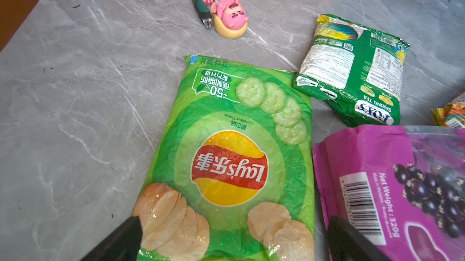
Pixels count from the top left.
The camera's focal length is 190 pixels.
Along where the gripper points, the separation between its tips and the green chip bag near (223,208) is 6.9 centimetres.
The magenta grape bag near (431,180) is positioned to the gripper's right.
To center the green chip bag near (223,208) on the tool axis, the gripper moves 0.9 centimetres left and 7.0 centimetres down.
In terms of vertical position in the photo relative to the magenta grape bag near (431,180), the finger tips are further down.
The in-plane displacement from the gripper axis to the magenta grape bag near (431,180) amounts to 16.0 centimetres right and 2.6 centimetres down.
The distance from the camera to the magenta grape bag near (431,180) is 15.6 centimetres.
